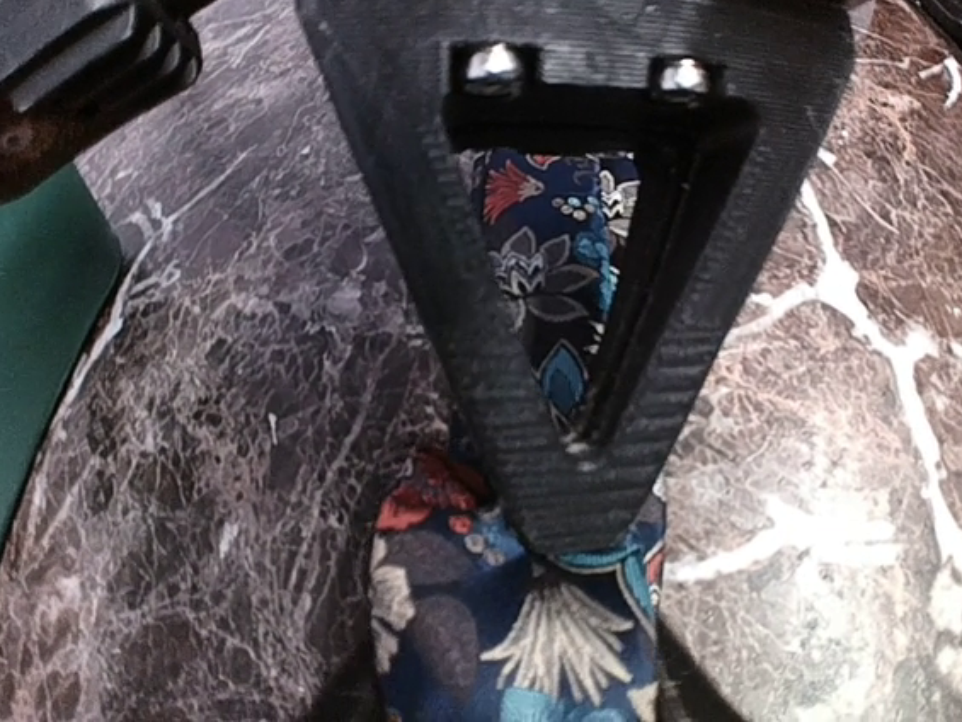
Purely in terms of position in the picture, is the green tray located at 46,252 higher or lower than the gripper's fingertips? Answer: The green tray located at 46,252 is higher in the picture.
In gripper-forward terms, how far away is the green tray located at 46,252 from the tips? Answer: 7 cm more.
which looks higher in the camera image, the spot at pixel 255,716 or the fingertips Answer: The fingertips are higher in the camera image.
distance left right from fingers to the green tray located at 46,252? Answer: About 14 cm to the left, I think.
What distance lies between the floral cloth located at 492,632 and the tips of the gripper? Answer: 2 cm, roughly.
